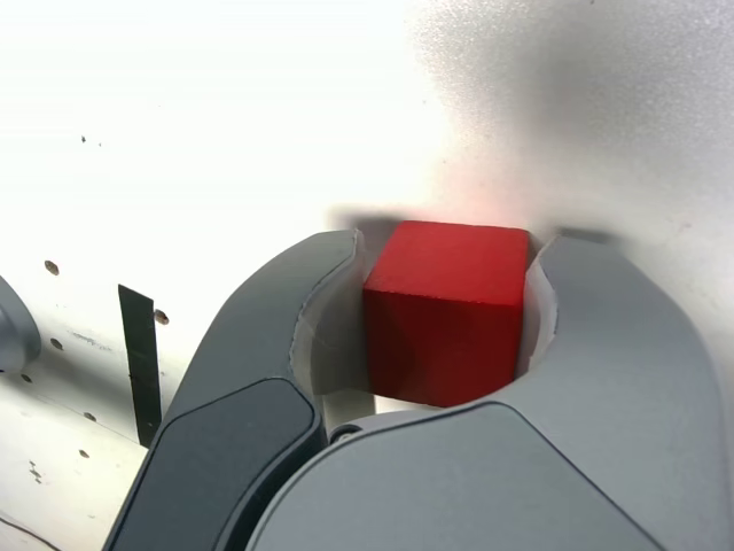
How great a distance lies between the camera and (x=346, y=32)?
0.393 feet

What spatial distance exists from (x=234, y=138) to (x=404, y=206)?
61 millimetres

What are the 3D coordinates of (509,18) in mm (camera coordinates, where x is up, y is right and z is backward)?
(62, 35, -106)

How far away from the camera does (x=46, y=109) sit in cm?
17.0

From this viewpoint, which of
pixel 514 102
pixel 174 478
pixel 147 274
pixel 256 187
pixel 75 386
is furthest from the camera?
pixel 75 386

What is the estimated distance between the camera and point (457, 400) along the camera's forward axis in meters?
0.12

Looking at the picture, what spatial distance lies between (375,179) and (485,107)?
0.04 m

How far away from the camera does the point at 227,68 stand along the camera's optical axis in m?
0.14

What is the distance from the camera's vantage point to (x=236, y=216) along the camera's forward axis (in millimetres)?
168

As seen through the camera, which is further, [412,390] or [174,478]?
[412,390]

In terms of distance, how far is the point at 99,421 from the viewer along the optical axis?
0.31 meters

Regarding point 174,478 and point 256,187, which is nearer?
point 174,478

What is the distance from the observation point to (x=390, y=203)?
0.14 metres

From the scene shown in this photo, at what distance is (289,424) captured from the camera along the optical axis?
68 millimetres

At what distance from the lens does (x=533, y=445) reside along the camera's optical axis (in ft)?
0.18

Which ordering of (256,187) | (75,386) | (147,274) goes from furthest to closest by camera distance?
(75,386)
(147,274)
(256,187)

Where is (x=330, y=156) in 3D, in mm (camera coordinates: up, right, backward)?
(38, -10, -142)

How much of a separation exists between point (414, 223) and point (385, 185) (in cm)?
1.5

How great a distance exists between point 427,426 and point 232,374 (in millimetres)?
36

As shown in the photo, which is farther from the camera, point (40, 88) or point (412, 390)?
point (40, 88)

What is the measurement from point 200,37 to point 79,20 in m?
0.04

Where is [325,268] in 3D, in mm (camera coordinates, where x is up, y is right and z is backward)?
(2, -9, -102)

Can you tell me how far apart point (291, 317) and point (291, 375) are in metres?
0.01
